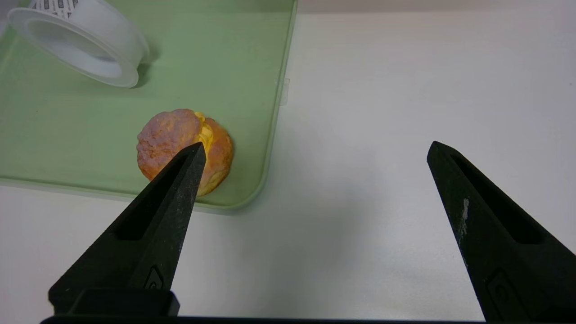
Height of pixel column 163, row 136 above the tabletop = 6.1cm
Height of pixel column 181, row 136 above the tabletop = 5.7cm
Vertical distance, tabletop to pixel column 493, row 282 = 15.8cm
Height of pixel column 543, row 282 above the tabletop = 17.4cm
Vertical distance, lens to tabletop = 24.6cm
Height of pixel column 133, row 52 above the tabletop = 4.5cm
